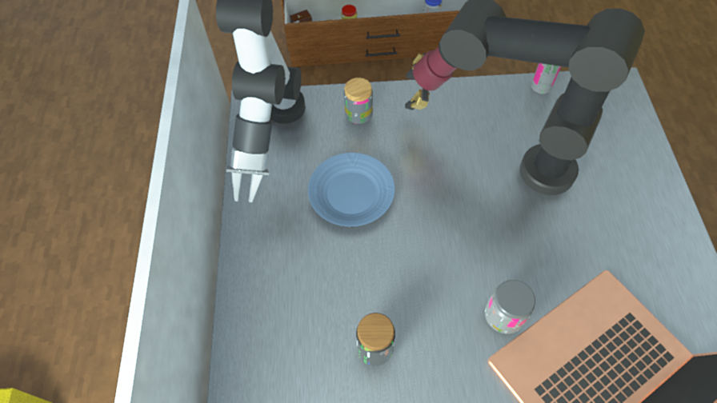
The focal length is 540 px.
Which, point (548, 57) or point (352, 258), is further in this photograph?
point (352, 258)

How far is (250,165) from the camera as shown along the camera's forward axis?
111.0cm

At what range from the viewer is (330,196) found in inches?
49.55

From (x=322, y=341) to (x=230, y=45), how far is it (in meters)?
1.713

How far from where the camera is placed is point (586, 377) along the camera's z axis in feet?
3.396

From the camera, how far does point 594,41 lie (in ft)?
2.973

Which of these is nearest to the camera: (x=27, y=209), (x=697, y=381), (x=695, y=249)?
(x=697, y=381)

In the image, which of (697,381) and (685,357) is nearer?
(697,381)

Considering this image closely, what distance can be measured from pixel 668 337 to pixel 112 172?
1.887m

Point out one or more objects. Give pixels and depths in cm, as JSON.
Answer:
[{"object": "laptop", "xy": [603, 354], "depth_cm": 105.6}, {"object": "plate", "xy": [350, 189], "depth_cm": 126.6}, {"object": "jar", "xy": [375, 339], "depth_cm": 97.1}]

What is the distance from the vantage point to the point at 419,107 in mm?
1246

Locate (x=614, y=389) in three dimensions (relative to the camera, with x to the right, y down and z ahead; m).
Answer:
(0.481, 0.353, 1.023)

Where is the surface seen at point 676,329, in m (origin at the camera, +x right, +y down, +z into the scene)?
(0.638, 0.256, 1.092)

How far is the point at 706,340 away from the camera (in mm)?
1079

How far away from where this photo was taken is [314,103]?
1.406 meters

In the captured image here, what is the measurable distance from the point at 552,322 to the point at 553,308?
3.8 cm

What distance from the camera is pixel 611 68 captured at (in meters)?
0.913

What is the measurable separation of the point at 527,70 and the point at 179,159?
1.727 m
